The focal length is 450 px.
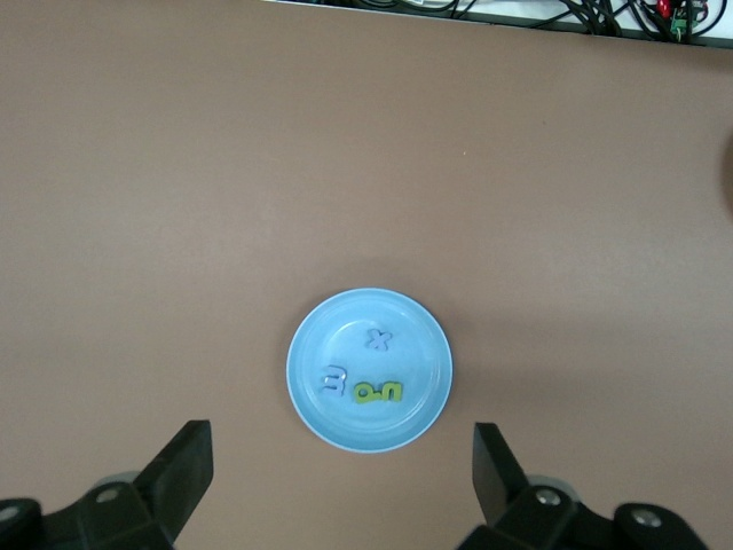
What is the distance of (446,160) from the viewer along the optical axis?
1.846 ft

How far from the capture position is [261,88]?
0.555 metres

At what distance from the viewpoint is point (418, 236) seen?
0.562 meters

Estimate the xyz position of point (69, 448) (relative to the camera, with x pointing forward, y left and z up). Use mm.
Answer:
(552, 377, -212)

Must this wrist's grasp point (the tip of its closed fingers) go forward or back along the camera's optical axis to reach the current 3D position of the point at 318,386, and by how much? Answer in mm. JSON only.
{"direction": "forward", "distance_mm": 389}

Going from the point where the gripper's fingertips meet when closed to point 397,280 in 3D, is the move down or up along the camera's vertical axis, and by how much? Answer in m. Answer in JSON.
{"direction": "up", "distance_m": 0.062}

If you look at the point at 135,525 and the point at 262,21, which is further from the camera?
the point at 262,21

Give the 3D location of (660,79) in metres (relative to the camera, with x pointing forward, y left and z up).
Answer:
(0.570, -0.376, 0.260)

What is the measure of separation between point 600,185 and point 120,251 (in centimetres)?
61.5

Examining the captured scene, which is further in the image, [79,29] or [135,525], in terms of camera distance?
[79,29]

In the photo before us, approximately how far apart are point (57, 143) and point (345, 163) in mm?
359

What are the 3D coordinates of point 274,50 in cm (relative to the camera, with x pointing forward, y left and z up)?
(55.5, 12.1, 28.8)

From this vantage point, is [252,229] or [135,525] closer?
[135,525]

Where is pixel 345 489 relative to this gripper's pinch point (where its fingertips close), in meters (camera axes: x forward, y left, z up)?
(0.397, 0.021, -0.204)

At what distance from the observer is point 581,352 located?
56.8 centimetres

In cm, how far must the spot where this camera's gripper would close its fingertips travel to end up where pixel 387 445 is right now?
40.0

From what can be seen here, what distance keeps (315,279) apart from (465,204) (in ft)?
0.695

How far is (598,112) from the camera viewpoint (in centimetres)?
56.8

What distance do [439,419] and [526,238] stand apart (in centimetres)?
25.6

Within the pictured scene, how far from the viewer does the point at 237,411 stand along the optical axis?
0.557 m

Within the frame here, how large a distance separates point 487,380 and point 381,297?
173mm

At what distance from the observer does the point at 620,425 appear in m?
0.570

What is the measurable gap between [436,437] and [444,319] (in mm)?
151

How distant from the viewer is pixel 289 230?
55.7 centimetres

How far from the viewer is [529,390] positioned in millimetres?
566
